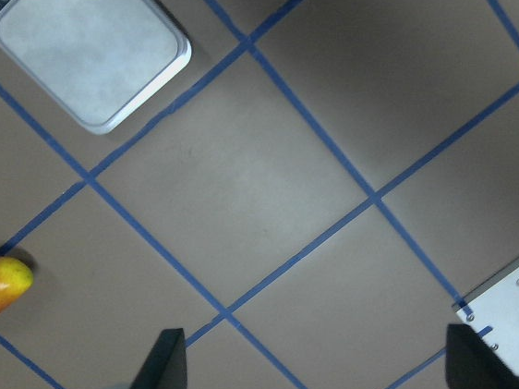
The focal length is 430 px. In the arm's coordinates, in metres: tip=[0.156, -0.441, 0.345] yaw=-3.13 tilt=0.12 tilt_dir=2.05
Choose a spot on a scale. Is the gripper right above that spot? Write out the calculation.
Scale: at (77, 22)
Going straight down, the gripper lands at: (276, 167)
Error right in the picture ≈ -0.193 m
Error up in the picture ≈ 0.158 m
Picture right, in the arm's axes = (cos(yaw), sin(yaw)) = (cos(-3.13), sin(-3.13)) = (-1.000, -0.012)
Picture up, in the arm's axes = (-sin(yaw), cos(yaw)) = (0.012, -1.000)
Move = error right × picture right + error up × picture up = -0.193 × (-1.000, -0.012) + 0.158 × (0.012, -1.000) = (0.195, -0.156) m
Goal = tip + move = (0.156, -0.441) + (0.195, -0.156) = (0.351, -0.597) m
Distance to move = √(0.195² + (-0.156)²) = 0.250 m
Lined up (within 0.02 m)? 0.250 ≥ 0.02, so no
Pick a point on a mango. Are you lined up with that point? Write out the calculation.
Mango: at (6, 277)
Going straight down, the gripper lands at: (276, 167)
Error right in the picture ≈ -0.304 m
Error up in the picture ≈ -0.107 m
Picture right, in the arm's axes = (cos(yaw), sin(yaw)) = (cos(-3.13), sin(-3.13)) = (-1.000, -0.012)
Picture up, in the arm's axes = (-sin(yaw), cos(yaw)) = (0.012, -1.000)
Move = error right × picture right + error up × picture up = -0.304 × (-1.000, -0.012) + (-0.107) × (0.012, -1.000) = (0.303, 0.111) m
Goal = tip + move = (0.156, -0.441) + (0.303, 0.111) = (0.459, -0.330) m
Distance to move = √(0.303² + 0.111²) = 0.323 m
Lined up (within 0.02 m)? 0.323 ≥ 0.02, so no
